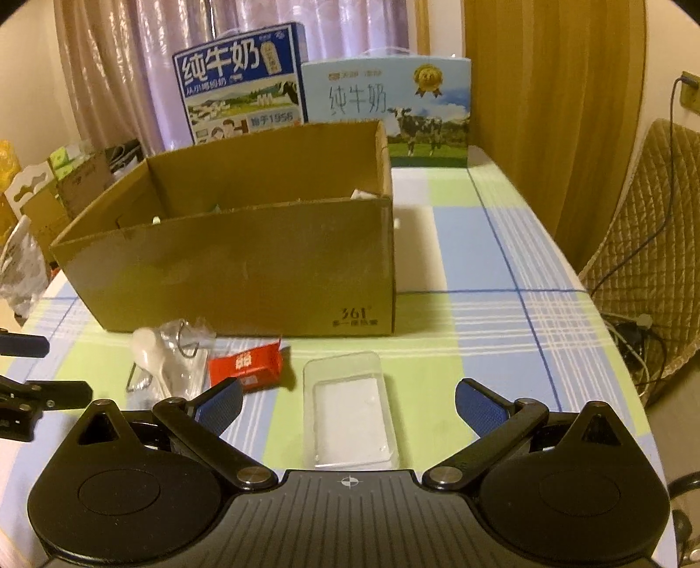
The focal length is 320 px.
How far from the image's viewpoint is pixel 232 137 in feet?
1.17

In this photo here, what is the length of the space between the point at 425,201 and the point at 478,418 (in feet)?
1.29

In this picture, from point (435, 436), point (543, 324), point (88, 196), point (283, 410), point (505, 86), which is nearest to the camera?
point (435, 436)

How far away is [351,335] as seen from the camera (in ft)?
0.94

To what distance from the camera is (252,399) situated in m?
0.24

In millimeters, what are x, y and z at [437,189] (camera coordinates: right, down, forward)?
(136, -173, 471)

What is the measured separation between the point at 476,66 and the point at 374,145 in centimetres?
38.9

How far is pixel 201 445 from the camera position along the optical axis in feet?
0.22

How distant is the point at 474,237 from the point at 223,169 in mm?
334

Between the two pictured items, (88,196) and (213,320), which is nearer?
(213,320)

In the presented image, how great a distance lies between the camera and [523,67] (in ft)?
1.55

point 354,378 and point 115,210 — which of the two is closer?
point 354,378

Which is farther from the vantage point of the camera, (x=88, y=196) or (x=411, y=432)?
(x=88, y=196)

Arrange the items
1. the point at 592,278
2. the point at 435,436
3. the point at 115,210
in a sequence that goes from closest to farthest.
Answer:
the point at 435,436 < the point at 115,210 < the point at 592,278

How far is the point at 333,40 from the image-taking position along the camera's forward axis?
41.67 inches

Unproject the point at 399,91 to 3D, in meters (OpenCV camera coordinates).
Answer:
(0.080, -0.337, 0.440)

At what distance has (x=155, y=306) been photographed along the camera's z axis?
269 millimetres

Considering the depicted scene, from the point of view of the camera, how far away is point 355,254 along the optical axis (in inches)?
8.61

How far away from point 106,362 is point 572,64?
96.4cm

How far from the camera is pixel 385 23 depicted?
97.2 cm

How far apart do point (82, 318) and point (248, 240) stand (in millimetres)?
323

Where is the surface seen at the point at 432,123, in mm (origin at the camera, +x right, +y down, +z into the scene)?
(139, -296, 474)

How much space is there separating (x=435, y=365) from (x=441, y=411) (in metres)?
0.04
